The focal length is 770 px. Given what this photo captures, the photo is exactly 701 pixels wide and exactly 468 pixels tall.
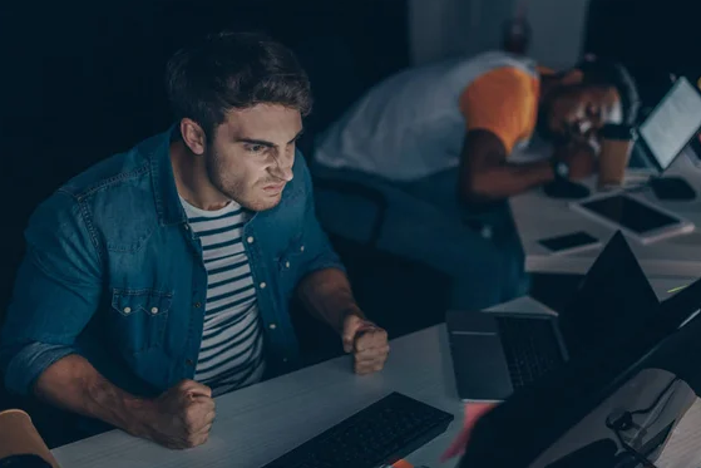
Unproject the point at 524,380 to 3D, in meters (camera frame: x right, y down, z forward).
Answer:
(0.33, 0.28, 1.48)

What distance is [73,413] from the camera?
1580 mm

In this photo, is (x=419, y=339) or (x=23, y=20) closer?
(x=419, y=339)

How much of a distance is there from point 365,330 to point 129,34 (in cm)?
229

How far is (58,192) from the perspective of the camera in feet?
4.90

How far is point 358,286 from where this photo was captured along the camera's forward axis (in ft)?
9.00

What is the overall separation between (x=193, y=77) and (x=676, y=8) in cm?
275

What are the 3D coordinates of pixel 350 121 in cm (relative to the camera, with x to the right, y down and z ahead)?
(0, -41, 279)

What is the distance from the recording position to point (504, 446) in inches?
33.4

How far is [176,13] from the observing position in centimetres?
338

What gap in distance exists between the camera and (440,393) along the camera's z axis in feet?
4.80

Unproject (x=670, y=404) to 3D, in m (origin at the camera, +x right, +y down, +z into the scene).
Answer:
(0.49, 0.26, 1.19)

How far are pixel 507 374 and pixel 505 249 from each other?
1260 millimetres

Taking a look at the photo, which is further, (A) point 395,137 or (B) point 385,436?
(A) point 395,137

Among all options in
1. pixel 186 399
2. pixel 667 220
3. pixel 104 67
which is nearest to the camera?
pixel 186 399

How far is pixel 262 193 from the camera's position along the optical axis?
1.54 meters

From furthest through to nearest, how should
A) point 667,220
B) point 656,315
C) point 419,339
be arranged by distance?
point 667,220
point 419,339
point 656,315

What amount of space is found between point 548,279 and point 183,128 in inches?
80.0

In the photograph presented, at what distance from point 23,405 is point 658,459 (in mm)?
1616

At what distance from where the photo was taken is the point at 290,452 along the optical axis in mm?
1283

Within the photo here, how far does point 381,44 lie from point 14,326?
10.7 feet

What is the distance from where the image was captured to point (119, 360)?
1.66 m

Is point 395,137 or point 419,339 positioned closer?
point 419,339
